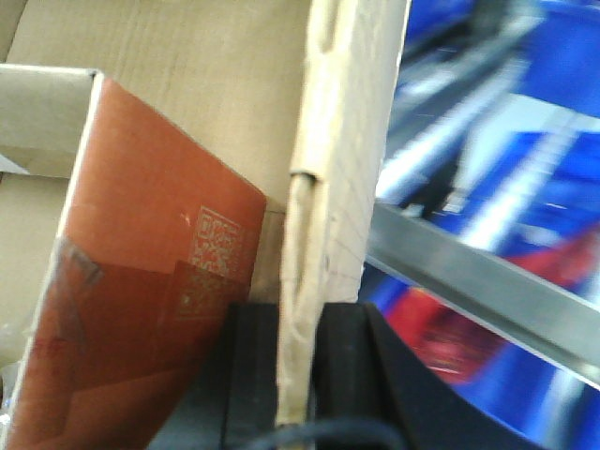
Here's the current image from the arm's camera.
Input: Depth to point [307, 322], please. Use cm. Leave out the unit.
Output: 8.2
Input: Based on this photo, what's the distance between point [193, 58] and point [64, 19], in cm? Leave out the unit.
Output: 10.7
Input: What's the distance to point [46, 224] from the camera position, in cm? Leave out the unit.
Output: 28.9
Input: quick check: point [64, 19] or point [61, 325] closer to cam?
Output: point [61, 325]
Input: Let me know the depth of point [265, 392]. Use cm. Leave out the unit.
Output: 8.1
Input: From this vantage point, how far off is point [193, 58], in cm? Leave out the unit.
Output: 31.0
